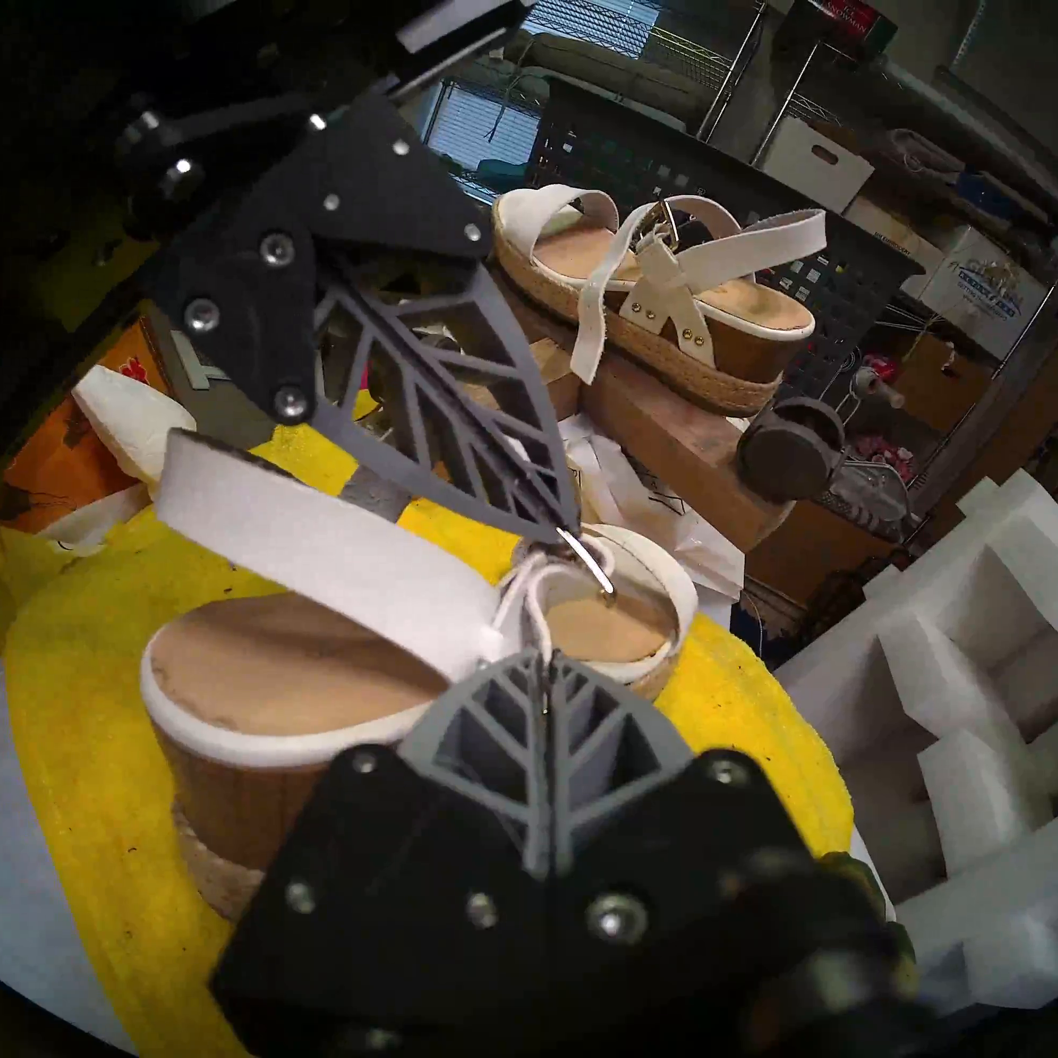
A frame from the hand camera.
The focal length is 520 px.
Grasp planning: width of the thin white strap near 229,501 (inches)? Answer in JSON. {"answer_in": 0.7}
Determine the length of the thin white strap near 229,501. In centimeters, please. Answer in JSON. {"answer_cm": 7.7}
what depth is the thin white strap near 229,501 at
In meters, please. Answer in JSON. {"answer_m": 0.084}
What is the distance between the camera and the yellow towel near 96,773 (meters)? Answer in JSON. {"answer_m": 0.113}
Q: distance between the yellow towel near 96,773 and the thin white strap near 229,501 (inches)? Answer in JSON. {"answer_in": 4.0}
